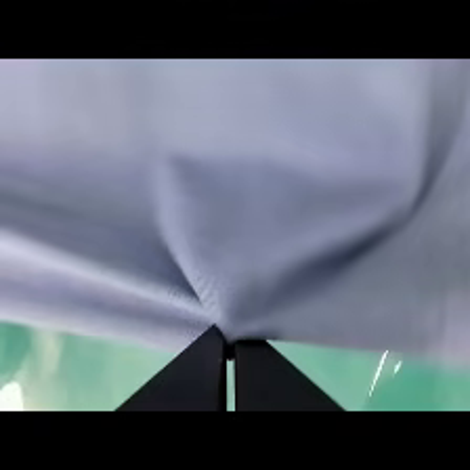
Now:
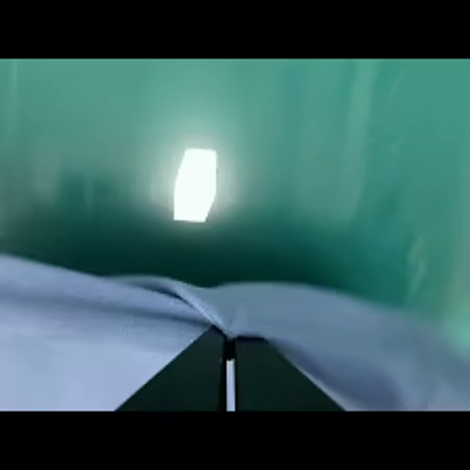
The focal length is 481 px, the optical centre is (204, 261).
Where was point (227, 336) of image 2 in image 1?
on the gripper
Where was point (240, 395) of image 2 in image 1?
on the gripper
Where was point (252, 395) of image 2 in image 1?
on the gripper
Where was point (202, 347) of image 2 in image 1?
on the gripper
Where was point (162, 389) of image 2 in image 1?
on the gripper
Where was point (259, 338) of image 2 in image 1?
on the gripper
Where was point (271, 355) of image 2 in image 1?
on the gripper
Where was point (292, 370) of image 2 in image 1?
on the gripper
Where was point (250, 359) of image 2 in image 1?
on the gripper
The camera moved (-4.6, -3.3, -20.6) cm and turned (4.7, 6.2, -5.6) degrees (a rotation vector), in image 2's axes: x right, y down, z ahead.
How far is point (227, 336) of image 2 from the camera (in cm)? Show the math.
Match in image 1: it moves with the camera, so can't triangulate
Depth ≈ 15.0 cm
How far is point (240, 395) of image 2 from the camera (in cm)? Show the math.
Match in image 1: it moves with the camera, so can't triangulate
Depth ≈ 11.6 cm
